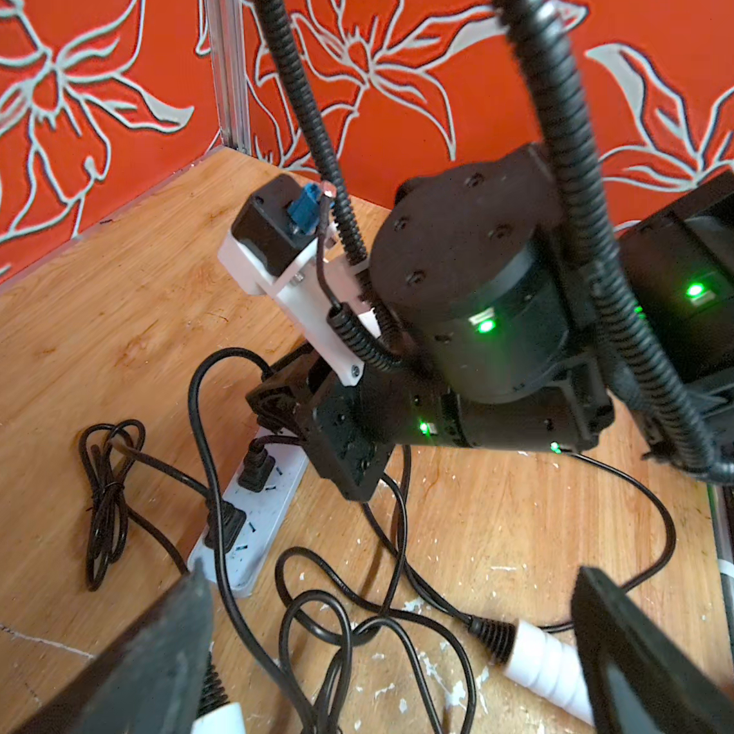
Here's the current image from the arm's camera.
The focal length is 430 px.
Query: how far till the fingertips are even with the white power strip seen at 263,507
(A) 8.2 centimetres
(B) 16.7 centimetres
(C) 2.0 centimetres
(D) 4.0 centimetres
Result: B
Query: I need the distance between the fingertips and the black plug seen at 259,461.
(A) 44.5 centimetres
(B) 23.5 centimetres
(C) 12.4 centimetres
Result: B
Query: Looking at the image, does the white power strip seen at 263,507 sit to the right of the end effector?
(A) Yes
(B) No
Result: B
